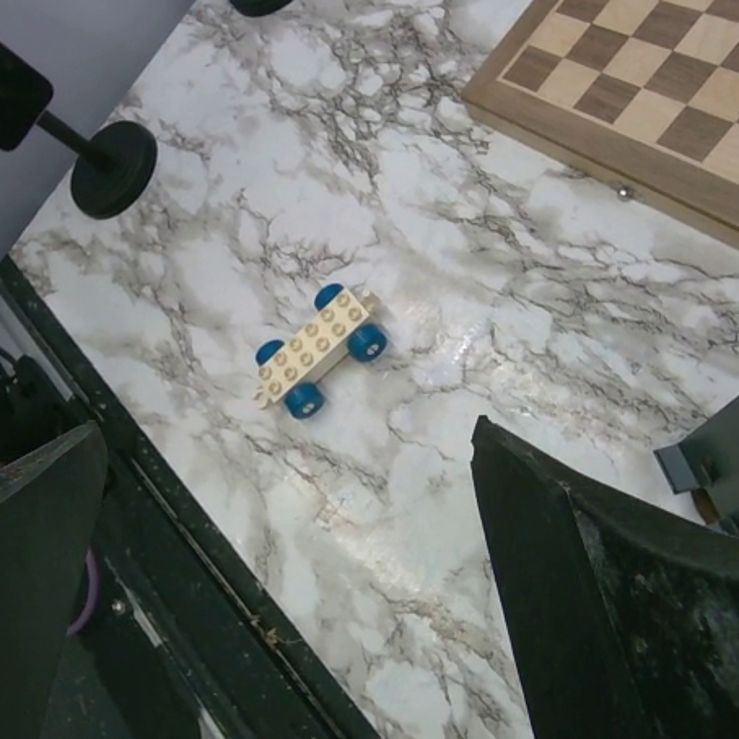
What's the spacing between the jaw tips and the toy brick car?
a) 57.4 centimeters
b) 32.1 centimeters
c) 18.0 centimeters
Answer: b
